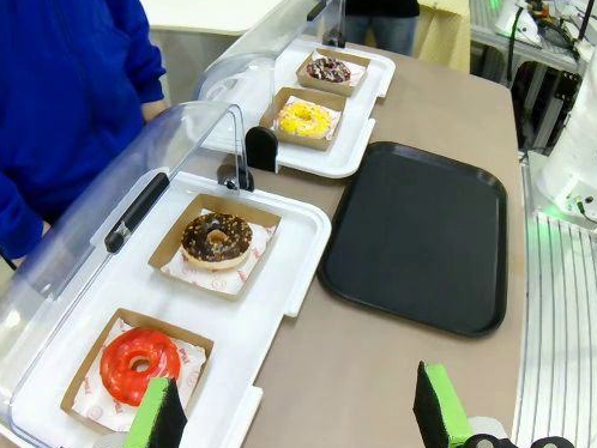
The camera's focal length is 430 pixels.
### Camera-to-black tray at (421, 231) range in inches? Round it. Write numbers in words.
twenty-five inches

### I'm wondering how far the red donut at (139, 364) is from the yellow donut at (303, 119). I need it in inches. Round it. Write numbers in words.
twenty inches

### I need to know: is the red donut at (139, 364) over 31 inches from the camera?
no

